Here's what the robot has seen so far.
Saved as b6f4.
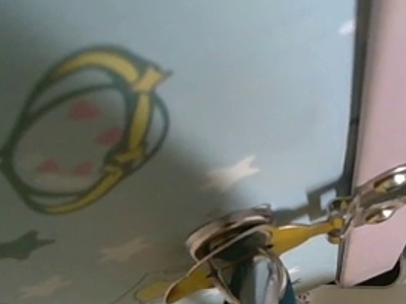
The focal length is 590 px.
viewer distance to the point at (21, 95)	4.8 centimeters
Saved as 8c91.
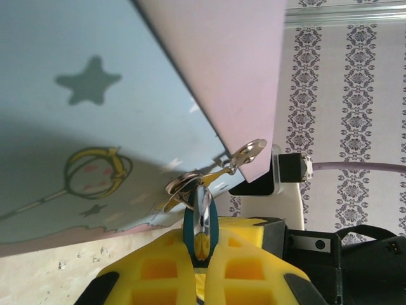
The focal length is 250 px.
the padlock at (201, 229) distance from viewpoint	7.5 centimeters
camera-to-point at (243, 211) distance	20.6 centimeters
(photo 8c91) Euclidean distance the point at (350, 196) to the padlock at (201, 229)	66.7 centimeters
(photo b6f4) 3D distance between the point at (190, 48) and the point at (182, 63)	0.2 centimeters
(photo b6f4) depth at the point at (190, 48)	4.8 centimeters
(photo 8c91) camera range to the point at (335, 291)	14.4 centimeters
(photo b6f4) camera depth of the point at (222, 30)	4.7 centimeters
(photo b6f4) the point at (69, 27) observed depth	4.3 centimeters
